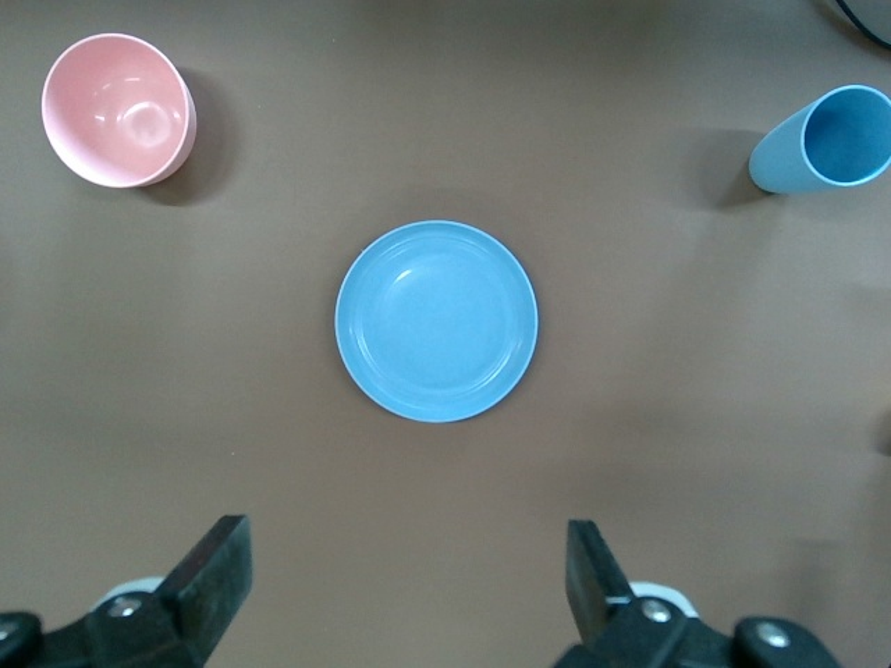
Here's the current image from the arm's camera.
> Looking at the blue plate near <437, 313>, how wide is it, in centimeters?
20.1 centimeters
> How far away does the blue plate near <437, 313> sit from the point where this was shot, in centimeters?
55.1 centimeters
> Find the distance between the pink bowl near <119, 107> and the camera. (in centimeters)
53.1 centimeters
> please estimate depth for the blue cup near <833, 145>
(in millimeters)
496 millimeters
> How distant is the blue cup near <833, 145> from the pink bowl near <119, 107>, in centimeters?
68.9 centimeters
